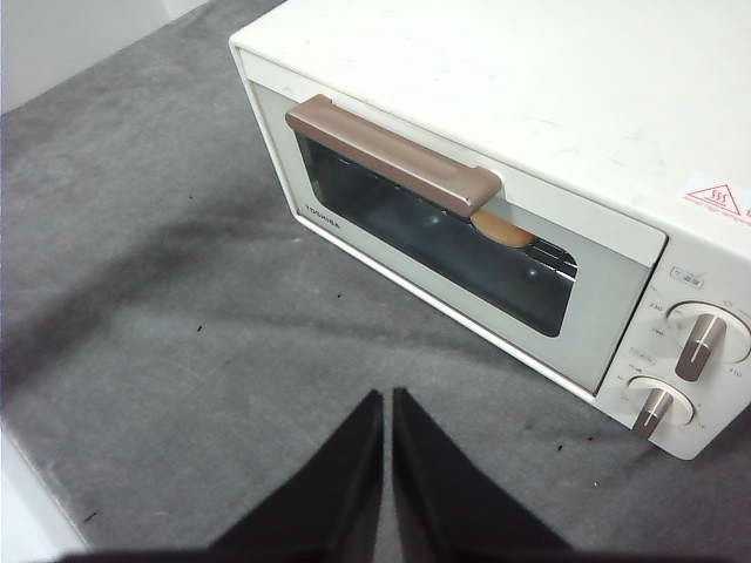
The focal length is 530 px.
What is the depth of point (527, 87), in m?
0.283
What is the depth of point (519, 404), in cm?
39.3
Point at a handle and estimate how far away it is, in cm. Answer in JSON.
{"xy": [454, 187], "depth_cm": 26.4}
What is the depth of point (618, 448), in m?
0.367
